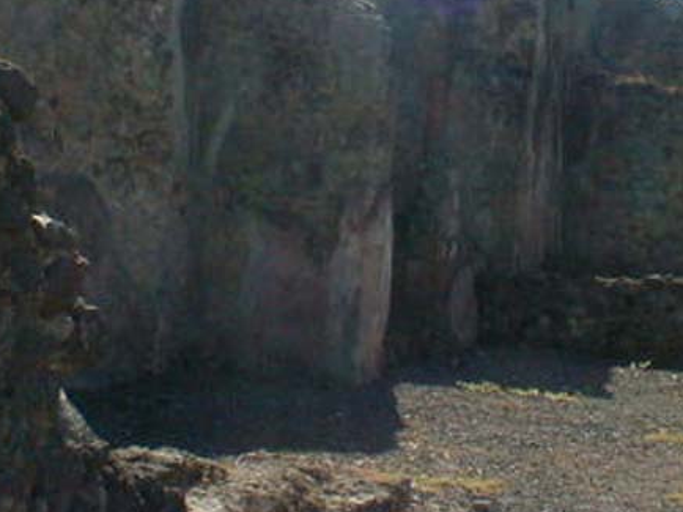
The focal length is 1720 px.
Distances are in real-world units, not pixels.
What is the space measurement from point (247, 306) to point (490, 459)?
2854 millimetres

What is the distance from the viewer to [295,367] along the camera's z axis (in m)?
13.8

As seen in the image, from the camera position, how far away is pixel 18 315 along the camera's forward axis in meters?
3.85

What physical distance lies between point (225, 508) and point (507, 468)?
20.3 feet

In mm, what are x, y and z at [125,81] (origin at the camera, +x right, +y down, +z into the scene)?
(-1608, -1301, 12797)

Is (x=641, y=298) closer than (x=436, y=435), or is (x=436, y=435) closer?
(x=436, y=435)

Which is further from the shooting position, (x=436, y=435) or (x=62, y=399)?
(x=436, y=435)

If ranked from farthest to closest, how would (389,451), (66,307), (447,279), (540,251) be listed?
(540,251) → (447,279) → (389,451) → (66,307)

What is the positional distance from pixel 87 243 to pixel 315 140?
7.75 feet

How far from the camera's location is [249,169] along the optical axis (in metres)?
13.8

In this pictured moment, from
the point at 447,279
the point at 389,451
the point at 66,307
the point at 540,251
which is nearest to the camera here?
the point at 66,307

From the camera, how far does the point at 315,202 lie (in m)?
13.8

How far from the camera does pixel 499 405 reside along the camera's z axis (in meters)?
14.0

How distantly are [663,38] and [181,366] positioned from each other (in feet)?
57.0

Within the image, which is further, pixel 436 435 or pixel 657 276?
pixel 657 276

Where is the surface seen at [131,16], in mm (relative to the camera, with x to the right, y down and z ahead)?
(-1562, -1780, 12777)

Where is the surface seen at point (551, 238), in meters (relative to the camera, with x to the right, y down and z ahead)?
(2.58, -0.21, 20.96)

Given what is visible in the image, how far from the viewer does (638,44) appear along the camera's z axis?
28.5 metres

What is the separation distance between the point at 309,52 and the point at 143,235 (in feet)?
6.76

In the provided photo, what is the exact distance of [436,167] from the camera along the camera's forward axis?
18.2 meters

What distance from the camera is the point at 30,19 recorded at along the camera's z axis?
11852mm

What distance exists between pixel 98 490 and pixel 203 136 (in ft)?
32.1

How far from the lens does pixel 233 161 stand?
543 inches
